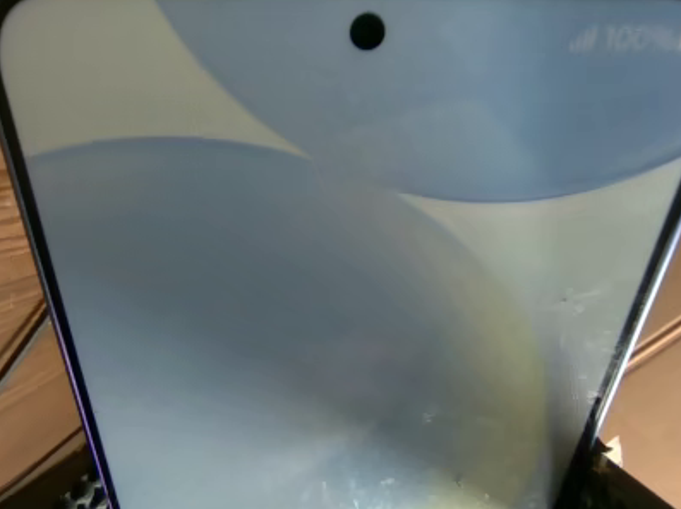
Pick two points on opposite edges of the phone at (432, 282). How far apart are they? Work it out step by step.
Actual span ≈ 7.6 cm
Opposite edges: (43, 282), (659, 282)
Apparent span = 659 − 43 = 616 px
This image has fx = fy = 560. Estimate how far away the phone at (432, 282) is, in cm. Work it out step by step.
Depth = focal length × actual span / apparent span = 560 × 7.6 / 616 = 6.9 cm
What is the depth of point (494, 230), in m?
0.065
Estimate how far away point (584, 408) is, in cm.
7.7
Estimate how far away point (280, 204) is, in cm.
6.5
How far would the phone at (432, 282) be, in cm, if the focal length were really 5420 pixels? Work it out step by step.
Depth = focal length × actual span / apparent span = 5420 × 7.6 / 616 = 66.9 cm
